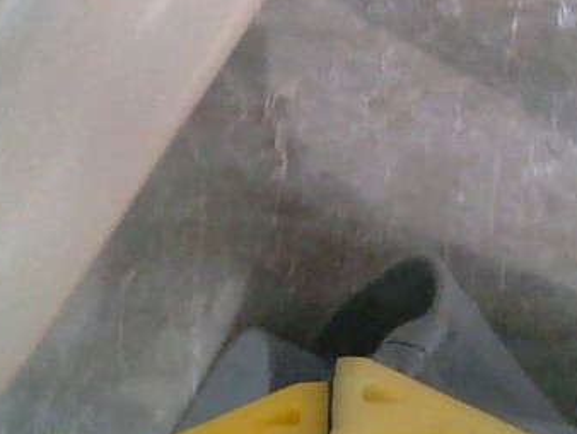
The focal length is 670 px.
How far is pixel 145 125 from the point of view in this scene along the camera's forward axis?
0.549ft

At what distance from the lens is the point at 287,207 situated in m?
0.18

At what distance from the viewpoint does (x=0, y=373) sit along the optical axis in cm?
17.6

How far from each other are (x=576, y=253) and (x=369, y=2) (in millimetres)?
92

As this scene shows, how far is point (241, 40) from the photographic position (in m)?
0.17

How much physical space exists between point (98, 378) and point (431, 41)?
123mm

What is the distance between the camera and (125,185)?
17.0 centimetres

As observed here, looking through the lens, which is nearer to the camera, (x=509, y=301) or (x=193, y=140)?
(x=193, y=140)

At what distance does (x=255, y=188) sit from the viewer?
17.4cm

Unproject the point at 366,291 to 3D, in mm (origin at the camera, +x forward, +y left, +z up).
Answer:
(184, -21, -20)

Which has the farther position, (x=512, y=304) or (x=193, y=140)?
(x=512, y=304)

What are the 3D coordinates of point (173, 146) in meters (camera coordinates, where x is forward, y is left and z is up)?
(0.169, 0.029, 0.018)

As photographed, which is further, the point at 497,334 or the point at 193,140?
the point at 497,334

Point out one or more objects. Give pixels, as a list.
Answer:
- t-shirt [425,318]

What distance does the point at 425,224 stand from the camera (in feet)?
0.60

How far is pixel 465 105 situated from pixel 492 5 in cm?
2.7

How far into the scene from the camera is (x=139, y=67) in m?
0.16
